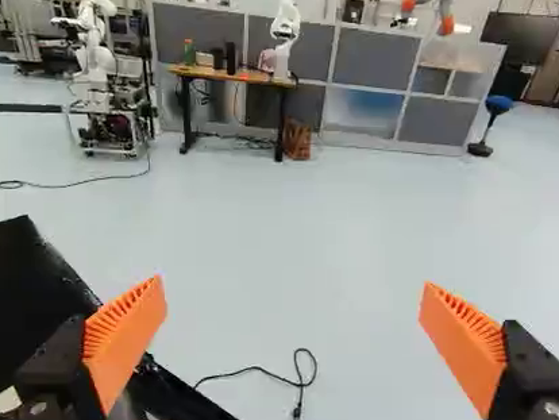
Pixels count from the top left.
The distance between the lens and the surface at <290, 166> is 3.04 meters.
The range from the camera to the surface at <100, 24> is 2.46 meters.
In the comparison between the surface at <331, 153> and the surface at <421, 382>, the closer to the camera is the surface at <421, 382>.
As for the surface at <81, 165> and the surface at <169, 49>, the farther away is the surface at <169, 49>.
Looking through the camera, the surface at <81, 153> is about 2.85 meters away.
